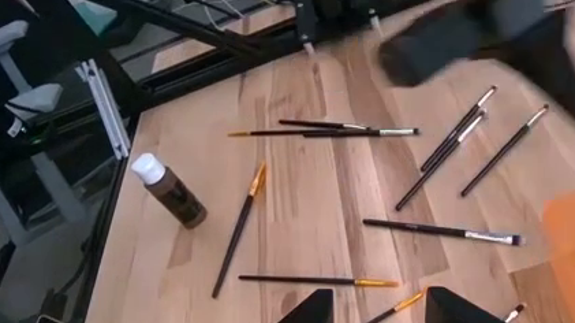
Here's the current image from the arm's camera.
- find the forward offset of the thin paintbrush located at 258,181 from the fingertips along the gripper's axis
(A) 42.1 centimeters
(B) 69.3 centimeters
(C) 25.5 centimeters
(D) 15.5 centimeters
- (A)
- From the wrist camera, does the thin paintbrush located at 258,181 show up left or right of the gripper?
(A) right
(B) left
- (B)
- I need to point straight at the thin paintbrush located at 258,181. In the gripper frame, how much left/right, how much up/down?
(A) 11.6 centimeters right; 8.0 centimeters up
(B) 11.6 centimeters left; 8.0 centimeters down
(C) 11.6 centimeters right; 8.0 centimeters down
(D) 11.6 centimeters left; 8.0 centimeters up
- (B)
